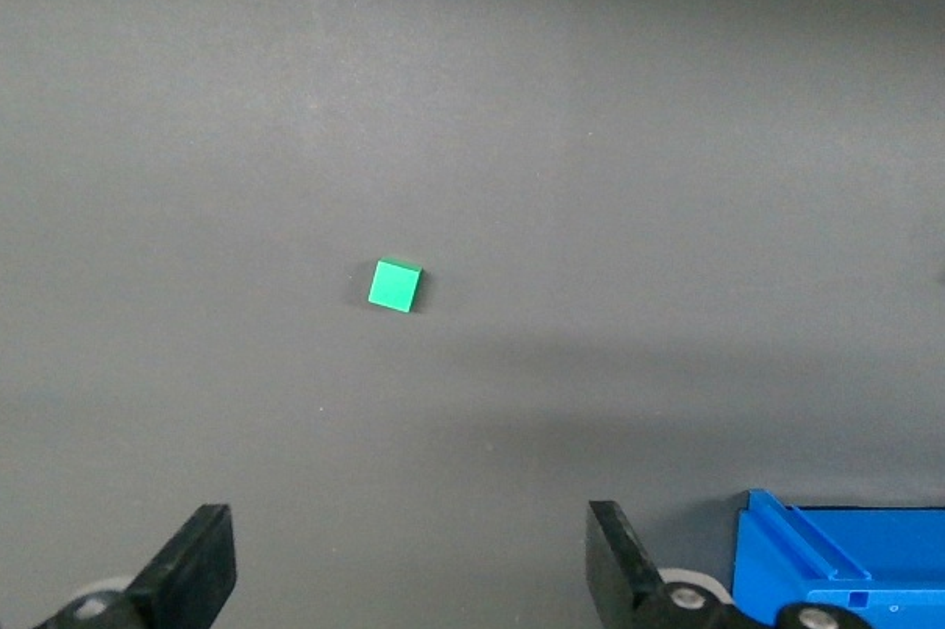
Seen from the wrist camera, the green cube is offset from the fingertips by 0.038 m to the left.
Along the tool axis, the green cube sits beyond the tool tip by 0.360 m.
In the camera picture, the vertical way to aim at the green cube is up.
